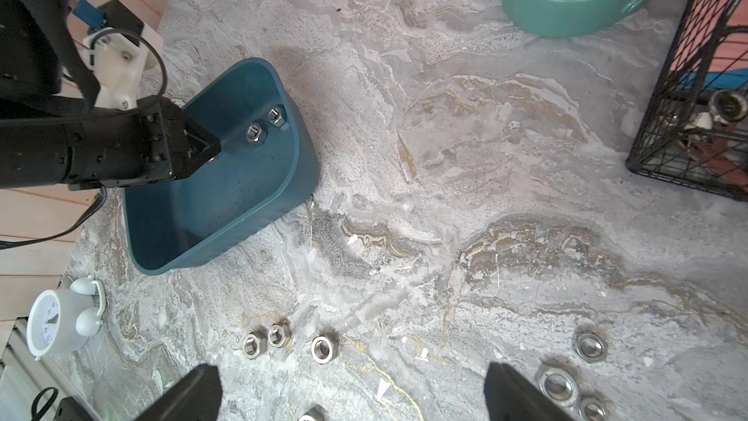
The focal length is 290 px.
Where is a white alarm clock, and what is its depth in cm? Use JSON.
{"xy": [66, 313], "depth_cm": 41.2}
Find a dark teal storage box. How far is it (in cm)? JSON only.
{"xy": [190, 217], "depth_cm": 40.0}
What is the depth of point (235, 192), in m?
0.379
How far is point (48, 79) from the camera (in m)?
0.178
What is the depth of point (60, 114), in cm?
19.5
